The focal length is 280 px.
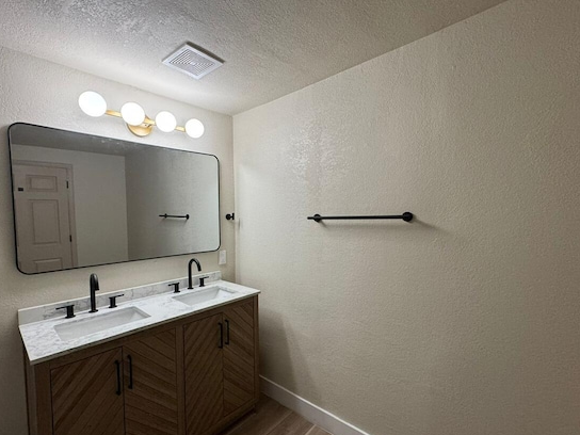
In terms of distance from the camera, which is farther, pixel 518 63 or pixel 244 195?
pixel 244 195

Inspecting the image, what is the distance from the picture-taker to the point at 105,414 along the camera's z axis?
1.22 m

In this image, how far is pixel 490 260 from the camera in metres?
1.26

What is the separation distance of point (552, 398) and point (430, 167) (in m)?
1.06

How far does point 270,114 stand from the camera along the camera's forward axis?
2.11 metres

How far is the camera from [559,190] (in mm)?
1127

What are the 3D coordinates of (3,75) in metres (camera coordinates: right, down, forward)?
(-1.43, -0.71, 1.35)

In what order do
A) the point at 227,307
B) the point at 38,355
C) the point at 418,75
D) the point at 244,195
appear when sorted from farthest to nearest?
the point at 244,195 > the point at 227,307 > the point at 418,75 > the point at 38,355

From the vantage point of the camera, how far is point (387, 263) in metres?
1.55

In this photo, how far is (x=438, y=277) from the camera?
1.39 meters

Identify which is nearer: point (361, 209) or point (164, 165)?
point (361, 209)

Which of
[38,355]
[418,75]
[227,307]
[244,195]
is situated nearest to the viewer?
[38,355]

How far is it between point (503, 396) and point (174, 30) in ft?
7.15

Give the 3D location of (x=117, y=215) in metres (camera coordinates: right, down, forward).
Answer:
(-1.11, -0.01, 1.74)

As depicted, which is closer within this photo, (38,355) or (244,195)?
(38,355)

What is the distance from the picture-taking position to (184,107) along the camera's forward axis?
2085 millimetres

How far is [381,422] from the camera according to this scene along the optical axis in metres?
1.58

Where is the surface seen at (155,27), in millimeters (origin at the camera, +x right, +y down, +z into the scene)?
(-610, -850, 1259)

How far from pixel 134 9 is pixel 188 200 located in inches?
48.6

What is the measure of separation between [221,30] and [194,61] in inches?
11.8

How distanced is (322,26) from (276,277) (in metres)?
1.56

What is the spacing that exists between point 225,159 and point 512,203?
1.92 metres

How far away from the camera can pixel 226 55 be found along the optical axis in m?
1.50
